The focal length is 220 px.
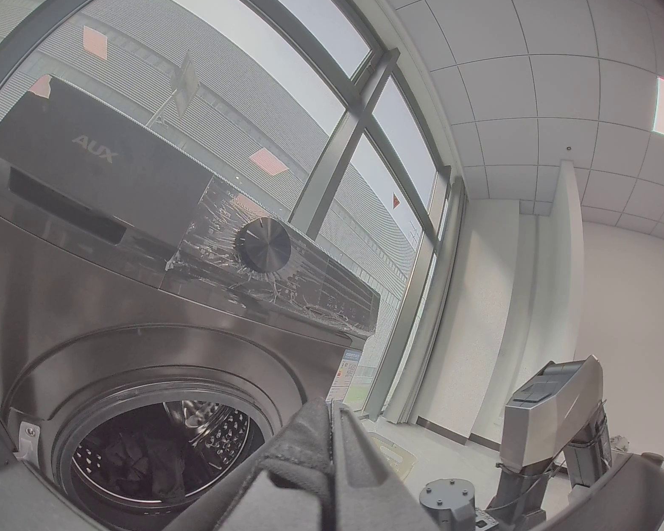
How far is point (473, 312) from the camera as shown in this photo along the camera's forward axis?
207.8 centimetres

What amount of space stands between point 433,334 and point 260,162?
6.963 feet

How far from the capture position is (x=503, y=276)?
79.51 inches

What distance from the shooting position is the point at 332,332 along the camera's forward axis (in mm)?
340

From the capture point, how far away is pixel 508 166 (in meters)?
1.844

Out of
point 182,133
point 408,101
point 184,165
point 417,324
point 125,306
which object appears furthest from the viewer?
point 417,324

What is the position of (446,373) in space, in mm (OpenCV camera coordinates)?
(1214, 1110, 1985)

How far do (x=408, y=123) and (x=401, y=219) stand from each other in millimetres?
919

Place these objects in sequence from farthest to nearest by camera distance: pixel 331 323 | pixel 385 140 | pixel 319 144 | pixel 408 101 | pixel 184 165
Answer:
pixel 408 101
pixel 385 140
pixel 319 144
pixel 331 323
pixel 184 165

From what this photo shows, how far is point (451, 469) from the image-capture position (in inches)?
42.86

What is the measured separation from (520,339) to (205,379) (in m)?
2.746

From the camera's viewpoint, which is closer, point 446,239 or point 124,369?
point 124,369

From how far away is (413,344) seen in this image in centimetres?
205.7

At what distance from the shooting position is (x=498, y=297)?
1.984 metres

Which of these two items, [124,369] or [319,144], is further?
[319,144]

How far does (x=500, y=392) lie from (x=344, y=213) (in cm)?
236.3

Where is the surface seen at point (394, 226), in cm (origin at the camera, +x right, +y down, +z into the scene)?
(51.9, -33.4, 181.2)

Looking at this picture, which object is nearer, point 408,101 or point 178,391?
point 178,391

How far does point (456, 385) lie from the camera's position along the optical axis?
188.9 centimetres

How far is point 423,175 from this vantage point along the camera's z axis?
215.9cm

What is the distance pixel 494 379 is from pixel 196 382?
2.671 metres

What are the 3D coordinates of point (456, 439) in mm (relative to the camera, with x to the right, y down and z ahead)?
(1292, 1719, 1638)

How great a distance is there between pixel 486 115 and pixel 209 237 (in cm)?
237.3
